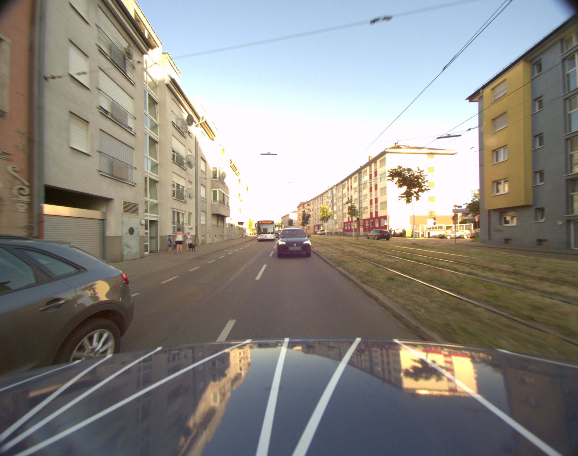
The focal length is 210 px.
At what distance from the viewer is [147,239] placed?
43.1 ft

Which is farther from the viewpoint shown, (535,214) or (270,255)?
(535,214)

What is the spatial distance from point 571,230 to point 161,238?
91.6 ft

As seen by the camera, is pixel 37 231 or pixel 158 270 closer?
pixel 37 231

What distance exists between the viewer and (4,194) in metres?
5.99

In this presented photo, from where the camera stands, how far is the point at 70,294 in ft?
6.52

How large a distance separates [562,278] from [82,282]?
10315 millimetres

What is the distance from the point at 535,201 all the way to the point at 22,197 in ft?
94.3

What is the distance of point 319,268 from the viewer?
897 cm

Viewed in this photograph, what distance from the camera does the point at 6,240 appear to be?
237 inches

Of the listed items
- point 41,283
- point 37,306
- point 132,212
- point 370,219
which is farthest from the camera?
point 370,219

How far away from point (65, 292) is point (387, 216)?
43049 mm

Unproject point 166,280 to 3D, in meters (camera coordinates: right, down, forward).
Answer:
(-4.34, 1.86, 7.41)

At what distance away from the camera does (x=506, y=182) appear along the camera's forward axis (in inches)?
814

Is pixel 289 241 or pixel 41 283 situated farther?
pixel 289 241

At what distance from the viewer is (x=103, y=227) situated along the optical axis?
9716 mm

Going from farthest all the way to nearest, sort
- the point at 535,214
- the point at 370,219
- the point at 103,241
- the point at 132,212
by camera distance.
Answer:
the point at 370,219
the point at 535,214
the point at 132,212
the point at 103,241

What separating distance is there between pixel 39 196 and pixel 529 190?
28441 millimetres

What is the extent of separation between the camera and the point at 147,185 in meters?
13.3

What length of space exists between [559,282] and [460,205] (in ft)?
127

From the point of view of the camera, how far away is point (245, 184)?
42.7 metres

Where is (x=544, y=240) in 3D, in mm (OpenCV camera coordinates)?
(18818, 971, 15755)

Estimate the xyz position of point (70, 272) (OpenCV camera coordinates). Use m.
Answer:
(-2.22, 0.45, 2.12)
